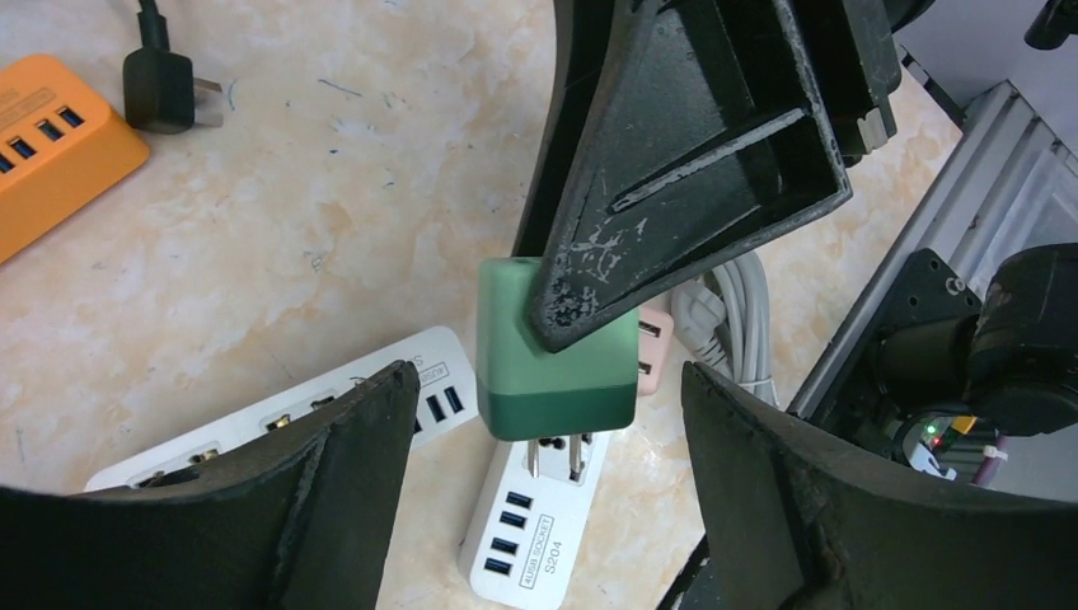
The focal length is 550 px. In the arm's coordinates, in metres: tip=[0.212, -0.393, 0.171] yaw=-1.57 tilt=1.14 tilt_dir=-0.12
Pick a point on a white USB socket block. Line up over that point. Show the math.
White USB socket block: pixel (525, 530)
Where the gripper would land: (547, 376)
Gap right in the picture ≈ 0.025 m (as if seen from straight overhead; perspective puts the point's pixel left of the landing spot)
Gap up in the picture ≈ -0.057 m
Picture right, in the arm's axes = (cos(yaw), sin(yaw)) = (cos(-1.57), sin(-1.57)) = (0.001, -1.000)
Picture up, in the arm's axes = (-sin(yaw), cos(yaw)) = (1.000, 0.001)
Move = gap right · picture right + gap up · picture up = 0.025 · (0.001, -1.000) + (-0.057) · (1.000, 0.001) = (-0.057, -0.025) m
Goal = tip + move = (0.212, -0.393) + (-0.057, -0.025) = (0.155, -0.418) m
Length of the move = √((-0.057)² + (-0.025)²) = 0.062 m
Already lined up (within 0.02 m)? 0.062 ≥ 0.02, so no
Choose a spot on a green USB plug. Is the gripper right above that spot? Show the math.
Green USB plug: pixel (552, 394)
Where the gripper would land: (547, 376)
Gap right in the picture ≈ -0.001 m
Gap up in the picture ≈ -0.006 m
Picture right, in the arm's axes = (cos(yaw), sin(yaw)) = (cos(-1.57), sin(-1.57)) = (0.001, -1.000)
Picture up, in the arm's axes = (-sin(yaw), cos(yaw)) = (1.000, 0.001)
Move = gap right · picture right + gap up · picture up = -0.001 · (0.001, -1.000) + (-0.006) · (1.000, 0.001) = (-0.006, 0.001) m
Goal = tip + move = (0.212, -0.393) + (-0.006, 0.001) = (0.206, -0.392) m
Length of the move = √((-0.006)² + 0.001²) = 0.006 m
Lined up (within 0.02 m)? 0.006 < 0.02, so yes
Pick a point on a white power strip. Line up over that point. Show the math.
White power strip: pixel (432, 348)
Where the gripper would land: (547, 376)
Gap right in the picture ≈ -0.024 m
Gap up in the picture ≈ 0.027 m
Picture right, in the arm's axes = (cos(yaw), sin(yaw)) = (cos(-1.57), sin(-1.57)) = (0.001, -1.000)
Picture up, in the arm's axes = (-sin(yaw), cos(yaw)) = (1.000, 0.001)
Move = gap right · picture right + gap up · picture up = -0.024 · (0.001, -1.000) + 0.027 · (1.000, 0.001) = (0.027, 0.024) m
Goal = tip + move = (0.212, -0.393) + (0.027, 0.024) = (0.239, -0.369) m
Length of the move = √(0.027² + 0.024²) = 0.036 m
Already lined up (within 0.02 m)? 0.036 ≥ 0.02, so no
